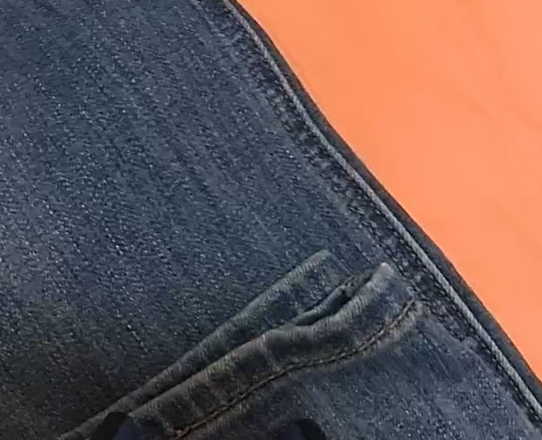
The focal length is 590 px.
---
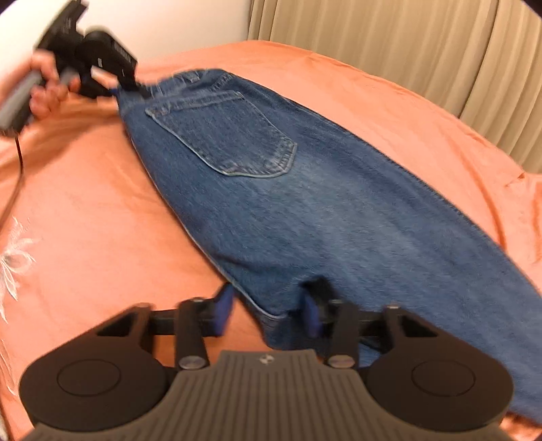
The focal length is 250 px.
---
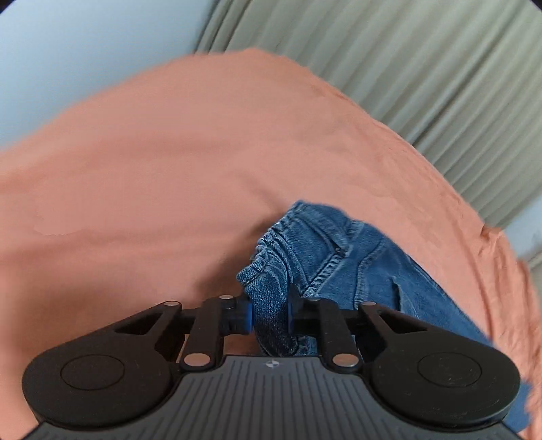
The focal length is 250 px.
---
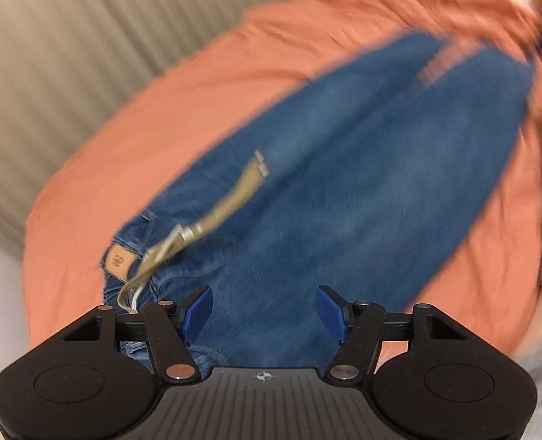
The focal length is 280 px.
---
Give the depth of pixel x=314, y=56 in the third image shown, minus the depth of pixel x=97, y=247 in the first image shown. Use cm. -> 95.1
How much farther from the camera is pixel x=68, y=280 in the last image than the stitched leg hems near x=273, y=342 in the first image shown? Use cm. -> 27.9
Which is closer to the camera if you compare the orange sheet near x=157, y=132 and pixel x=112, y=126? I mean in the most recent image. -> orange sheet near x=157, y=132
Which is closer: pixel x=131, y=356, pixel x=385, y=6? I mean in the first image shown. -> pixel x=131, y=356
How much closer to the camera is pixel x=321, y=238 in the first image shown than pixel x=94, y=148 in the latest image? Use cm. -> 61.9
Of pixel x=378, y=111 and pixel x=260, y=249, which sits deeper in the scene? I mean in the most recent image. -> pixel x=378, y=111
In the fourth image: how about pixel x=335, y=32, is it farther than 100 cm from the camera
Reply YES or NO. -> NO
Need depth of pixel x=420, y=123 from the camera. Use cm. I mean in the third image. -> 116.4
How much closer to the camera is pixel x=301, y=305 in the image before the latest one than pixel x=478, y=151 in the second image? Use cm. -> 30.0
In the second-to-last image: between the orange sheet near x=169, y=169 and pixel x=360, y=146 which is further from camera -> pixel x=360, y=146
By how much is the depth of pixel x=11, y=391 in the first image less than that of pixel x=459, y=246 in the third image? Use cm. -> 39.3
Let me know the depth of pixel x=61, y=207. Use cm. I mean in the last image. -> 62.8
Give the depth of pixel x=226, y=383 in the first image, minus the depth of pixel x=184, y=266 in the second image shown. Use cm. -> -2.4
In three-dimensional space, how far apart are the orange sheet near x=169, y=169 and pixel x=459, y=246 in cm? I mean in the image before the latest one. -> 65.9
